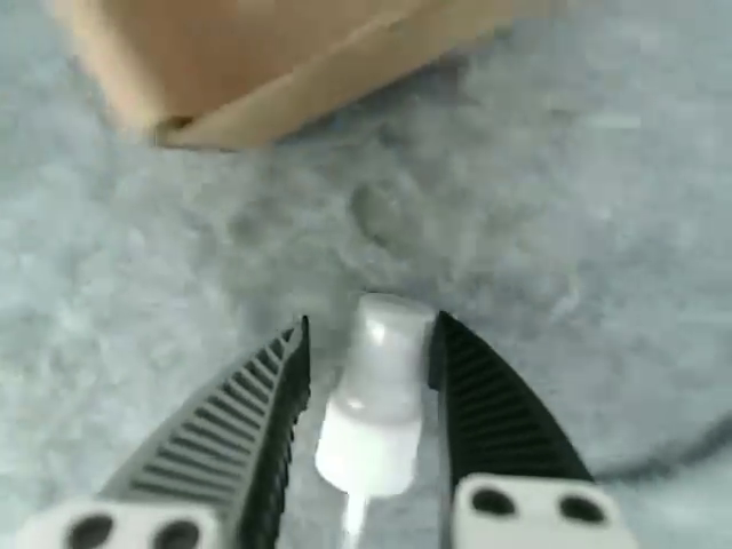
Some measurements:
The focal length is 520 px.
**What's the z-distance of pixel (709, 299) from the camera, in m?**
0.116 m

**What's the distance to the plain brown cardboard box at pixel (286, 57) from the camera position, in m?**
0.118 m

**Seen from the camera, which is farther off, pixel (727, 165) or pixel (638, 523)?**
Pixel (638, 523)

